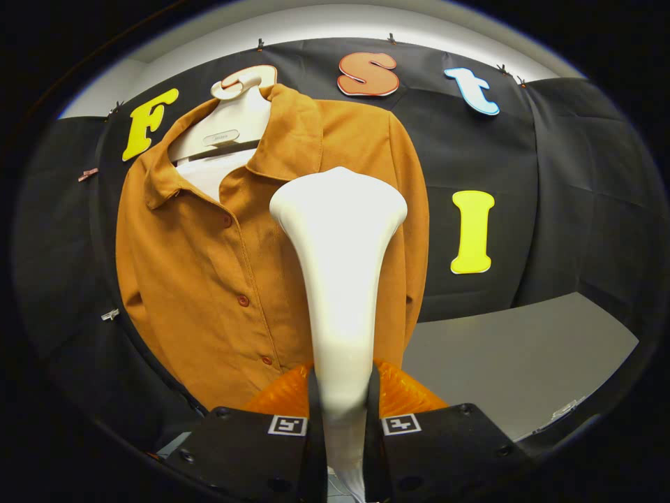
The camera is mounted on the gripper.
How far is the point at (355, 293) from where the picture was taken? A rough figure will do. approximately 108 mm
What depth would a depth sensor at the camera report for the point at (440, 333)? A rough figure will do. approximately 331 mm
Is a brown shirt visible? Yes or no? yes
